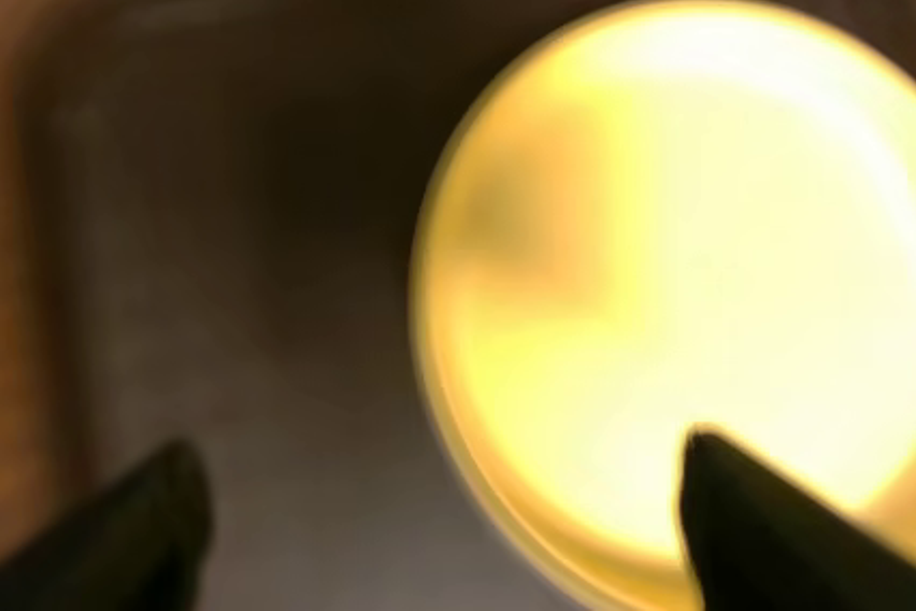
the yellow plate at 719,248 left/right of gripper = right
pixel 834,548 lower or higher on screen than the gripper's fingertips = lower
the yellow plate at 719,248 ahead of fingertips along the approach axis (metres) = 0.13
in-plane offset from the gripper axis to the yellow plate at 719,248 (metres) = right 0.09, then down 0.03
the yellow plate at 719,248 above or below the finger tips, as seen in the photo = above
